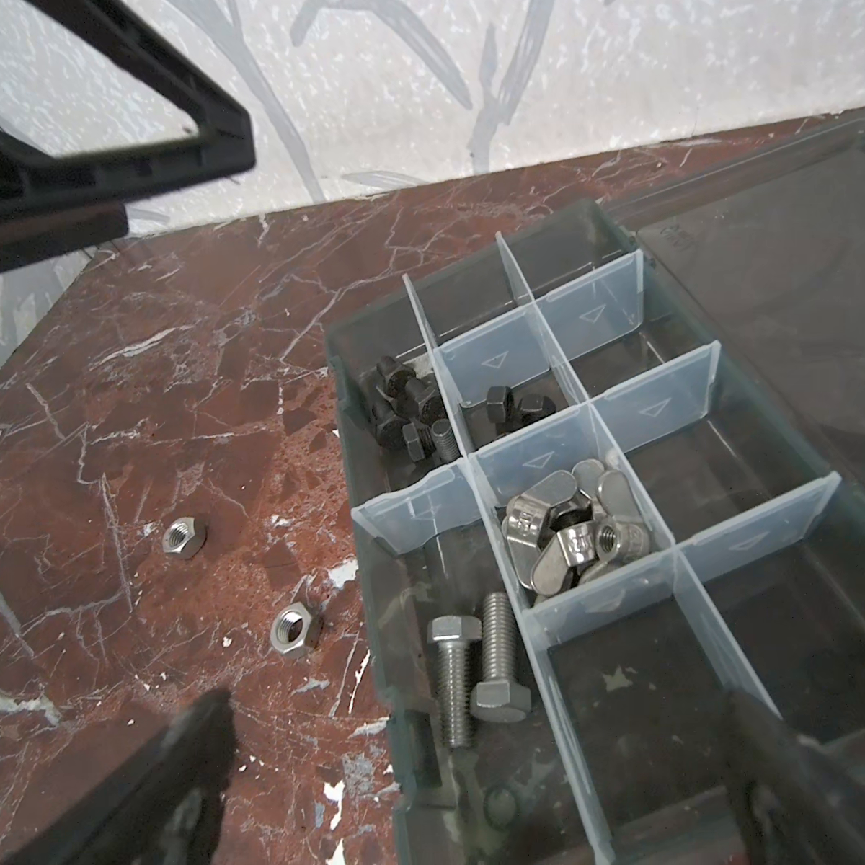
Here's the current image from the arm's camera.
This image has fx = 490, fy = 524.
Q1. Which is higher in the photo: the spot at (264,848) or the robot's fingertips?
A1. the robot's fingertips

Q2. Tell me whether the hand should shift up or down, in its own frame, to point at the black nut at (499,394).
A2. down

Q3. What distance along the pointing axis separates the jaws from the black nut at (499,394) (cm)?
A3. 20.8

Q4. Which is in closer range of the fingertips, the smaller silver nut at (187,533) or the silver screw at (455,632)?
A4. silver screw

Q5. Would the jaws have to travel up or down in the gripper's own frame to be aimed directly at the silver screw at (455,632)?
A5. down

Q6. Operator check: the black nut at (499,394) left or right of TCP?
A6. right

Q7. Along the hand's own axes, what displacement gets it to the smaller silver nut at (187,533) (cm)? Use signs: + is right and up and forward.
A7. [-18.4, -11.3, 20.3]

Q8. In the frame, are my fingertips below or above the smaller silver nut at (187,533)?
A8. below

